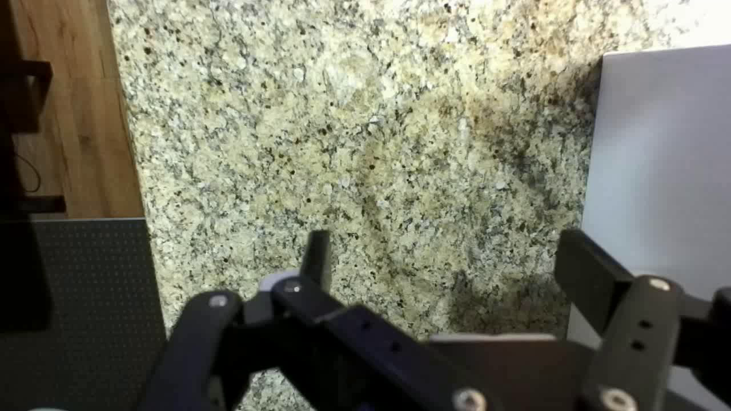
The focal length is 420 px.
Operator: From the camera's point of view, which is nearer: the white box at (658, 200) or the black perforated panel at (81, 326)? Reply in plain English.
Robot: Looks like the white box.
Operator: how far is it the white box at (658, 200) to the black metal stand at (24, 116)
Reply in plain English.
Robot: It comes to 1561 mm.
